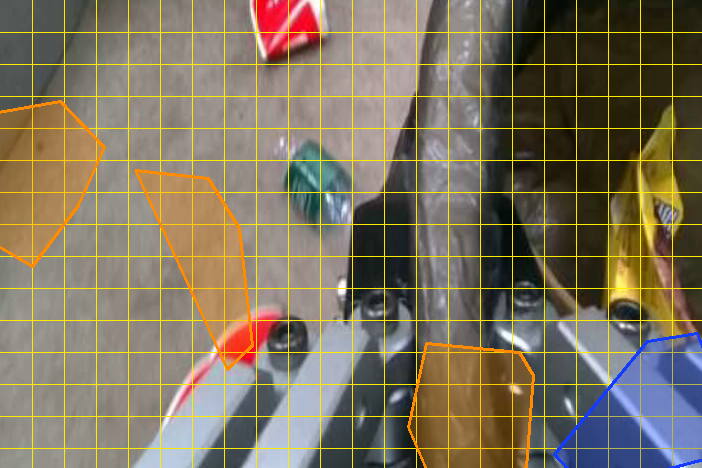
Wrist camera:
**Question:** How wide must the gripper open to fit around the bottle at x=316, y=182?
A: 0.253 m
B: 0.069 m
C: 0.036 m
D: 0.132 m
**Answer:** B: 0.069 m

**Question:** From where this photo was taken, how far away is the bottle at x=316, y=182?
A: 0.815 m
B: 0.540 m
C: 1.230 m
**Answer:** B: 0.540 m

